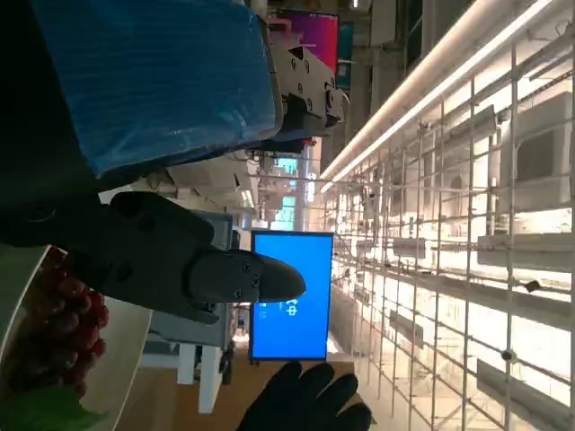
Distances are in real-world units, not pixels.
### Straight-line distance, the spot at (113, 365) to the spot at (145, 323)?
roughly 53 mm

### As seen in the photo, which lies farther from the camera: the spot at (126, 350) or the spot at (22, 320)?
the spot at (126, 350)

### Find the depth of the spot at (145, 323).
roughly 411 mm

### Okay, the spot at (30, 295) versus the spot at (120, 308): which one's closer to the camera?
the spot at (30, 295)

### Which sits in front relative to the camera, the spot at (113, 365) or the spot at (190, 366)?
the spot at (113, 365)

